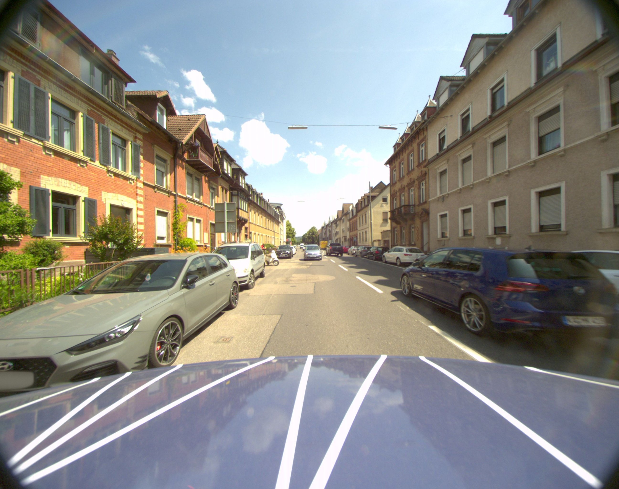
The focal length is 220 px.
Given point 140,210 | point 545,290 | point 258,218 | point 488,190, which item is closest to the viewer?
point 545,290

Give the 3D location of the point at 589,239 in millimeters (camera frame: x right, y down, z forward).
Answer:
(10053, -276, 7824)

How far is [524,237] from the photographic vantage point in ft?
33.5

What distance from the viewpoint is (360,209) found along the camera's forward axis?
42284mm

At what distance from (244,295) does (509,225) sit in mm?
13126

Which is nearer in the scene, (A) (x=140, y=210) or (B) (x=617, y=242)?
(B) (x=617, y=242)

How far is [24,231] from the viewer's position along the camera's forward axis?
552cm

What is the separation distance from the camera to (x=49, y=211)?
296 inches

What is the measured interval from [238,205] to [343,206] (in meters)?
43.4

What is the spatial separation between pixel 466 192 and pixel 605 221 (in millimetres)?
7079

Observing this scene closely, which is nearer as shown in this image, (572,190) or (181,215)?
(572,190)

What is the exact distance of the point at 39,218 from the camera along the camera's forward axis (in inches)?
281

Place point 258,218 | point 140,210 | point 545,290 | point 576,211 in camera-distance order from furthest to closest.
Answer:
point 258,218, point 140,210, point 576,211, point 545,290

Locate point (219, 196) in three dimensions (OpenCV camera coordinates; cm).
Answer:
(-876, -484, 2094)

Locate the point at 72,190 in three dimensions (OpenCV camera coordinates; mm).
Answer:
(-8934, -2112, 8142)

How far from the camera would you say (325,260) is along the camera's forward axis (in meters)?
21.7

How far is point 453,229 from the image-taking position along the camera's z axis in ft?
50.4

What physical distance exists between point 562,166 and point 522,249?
373 centimetres

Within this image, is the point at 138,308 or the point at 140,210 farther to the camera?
the point at 140,210

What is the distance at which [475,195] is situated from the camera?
13.2 metres

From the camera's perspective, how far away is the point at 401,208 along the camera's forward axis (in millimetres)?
24420

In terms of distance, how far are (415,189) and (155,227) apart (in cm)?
2120

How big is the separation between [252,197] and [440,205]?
2449cm
